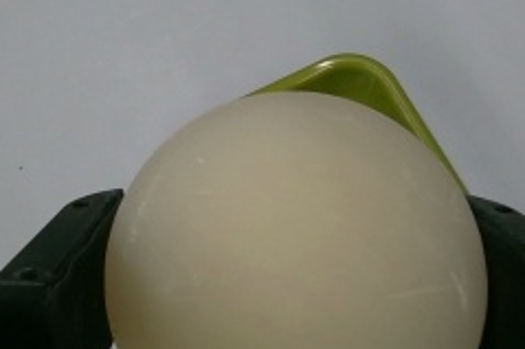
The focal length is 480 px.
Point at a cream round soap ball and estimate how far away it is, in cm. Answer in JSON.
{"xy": [297, 273], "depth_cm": 7.3}
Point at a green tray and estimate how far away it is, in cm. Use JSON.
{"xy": [348, 75], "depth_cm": 19.1}
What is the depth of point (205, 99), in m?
0.228
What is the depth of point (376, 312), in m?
0.073
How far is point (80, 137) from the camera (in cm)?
22.9
